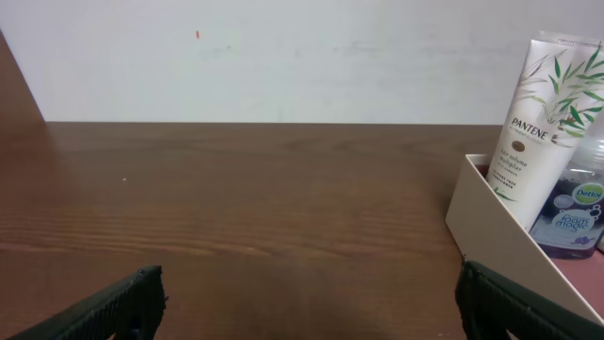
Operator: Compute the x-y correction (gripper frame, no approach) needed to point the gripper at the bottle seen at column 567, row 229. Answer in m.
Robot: 0.255 to the right, then 0.108 down
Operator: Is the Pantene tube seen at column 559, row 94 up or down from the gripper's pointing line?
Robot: up
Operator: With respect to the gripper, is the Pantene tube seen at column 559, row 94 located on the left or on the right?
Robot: right
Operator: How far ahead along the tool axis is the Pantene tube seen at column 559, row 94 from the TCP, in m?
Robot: 0.157
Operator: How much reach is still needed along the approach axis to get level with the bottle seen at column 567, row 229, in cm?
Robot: 16.8
